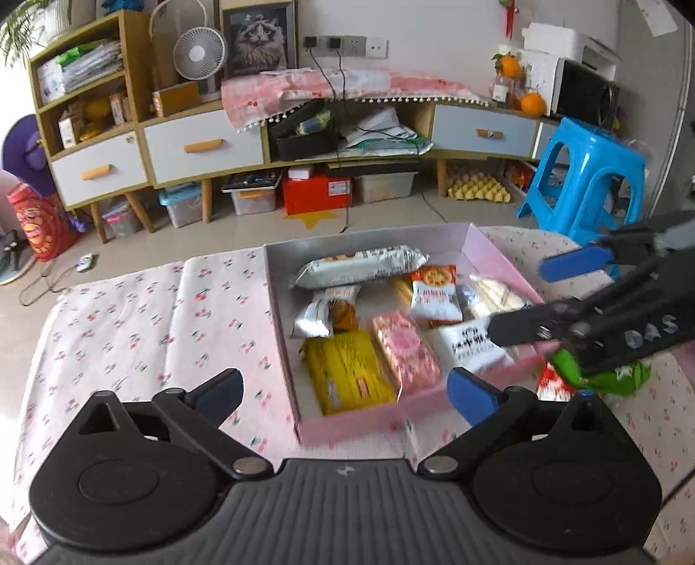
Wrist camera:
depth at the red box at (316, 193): 102.3 centimeters
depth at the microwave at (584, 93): 87.6 centimeters
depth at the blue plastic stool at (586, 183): 70.7 centimeters
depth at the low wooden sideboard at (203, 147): 81.6 centimeters
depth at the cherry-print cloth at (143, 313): 30.4 centimeters
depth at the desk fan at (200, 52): 70.2 centimeters
